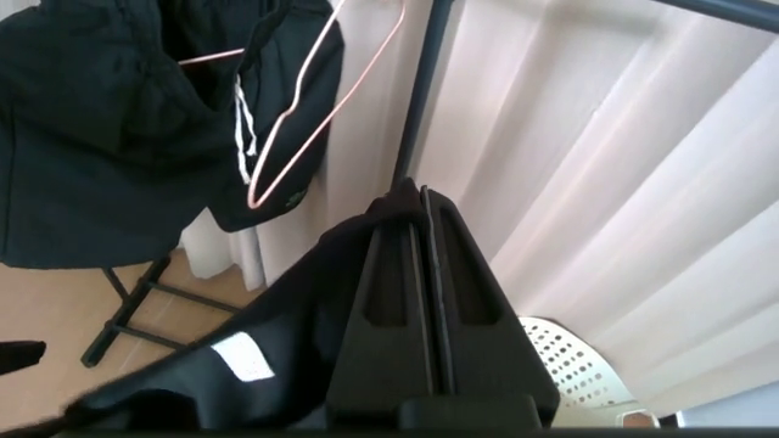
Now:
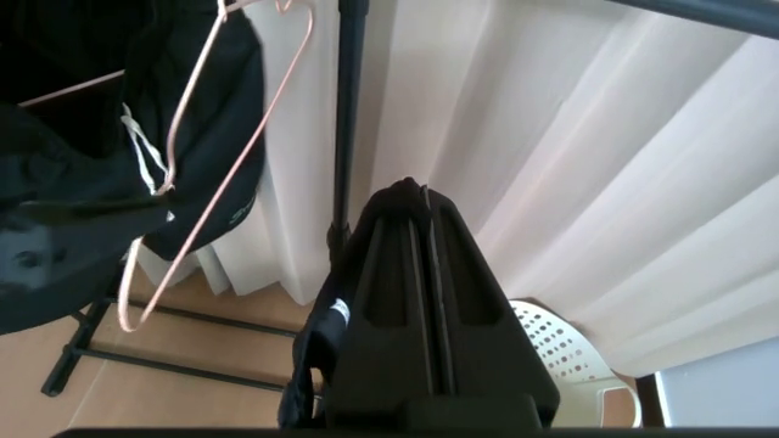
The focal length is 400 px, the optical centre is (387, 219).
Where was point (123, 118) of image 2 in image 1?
[235, 85]
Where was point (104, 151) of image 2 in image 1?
[218, 106]
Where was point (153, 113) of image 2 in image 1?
[256, 85]
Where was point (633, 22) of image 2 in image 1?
[662, 39]
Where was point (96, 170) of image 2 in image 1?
[205, 125]
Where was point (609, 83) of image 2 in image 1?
[637, 95]
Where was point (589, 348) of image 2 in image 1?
[609, 372]
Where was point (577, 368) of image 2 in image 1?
[596, 392]
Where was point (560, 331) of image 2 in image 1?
[580, 354]
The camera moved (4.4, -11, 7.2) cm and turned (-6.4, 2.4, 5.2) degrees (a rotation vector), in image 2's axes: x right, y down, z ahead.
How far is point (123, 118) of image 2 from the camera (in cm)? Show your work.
Match in image 1: (235, 85)
Lens distortion: small
With the camera's turn undone = (235, 85) rotated by (6.4, -2.4, -5.2) degrees = (194, 47)
Shift in x = 194 - 123 = 71 px
Pixels from centre = 194 - 387 = -193 px
Depth = (focal length * move right - pixels from centre * move ahead) / shift = (400 * 4.4 - (-193) * 7.2) / 71 = (1760 - (-1389.6)) / 71 = 3149.6 / 71 = 44.4 cm
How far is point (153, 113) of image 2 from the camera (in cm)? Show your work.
Match in image 1: (256, 85)
Lens distortion: small
With the camera's turn undone = (256, 85) rotated by (6.4, -2.4, -5.2) degrees = (216, 45)
Shift in y = 45 - 113 = -68 px
Pixels from centre = 45 - 219 = -174 px
Depth = (focal length * move down - pixels from centre * move ahead) / shift = (400 * (-11) - (-174) * 7.2) / (-68) = (-4400 - (-1252.8)) / (-68) = -3147.2 / (-68) = 46.3 cm
